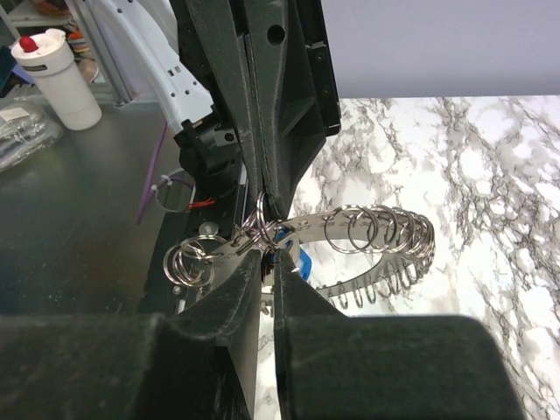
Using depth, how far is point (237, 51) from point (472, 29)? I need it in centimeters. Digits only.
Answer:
66.4
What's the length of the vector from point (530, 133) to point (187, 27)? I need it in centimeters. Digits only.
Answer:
68.1
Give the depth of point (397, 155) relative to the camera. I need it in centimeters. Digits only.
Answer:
60.8
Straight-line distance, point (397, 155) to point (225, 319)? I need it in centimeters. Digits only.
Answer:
58.8
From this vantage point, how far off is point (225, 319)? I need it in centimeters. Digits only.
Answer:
7.7
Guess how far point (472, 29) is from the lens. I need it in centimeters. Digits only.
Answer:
63.2
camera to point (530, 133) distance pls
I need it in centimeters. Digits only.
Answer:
62.5
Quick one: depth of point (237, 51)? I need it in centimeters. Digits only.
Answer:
15.3
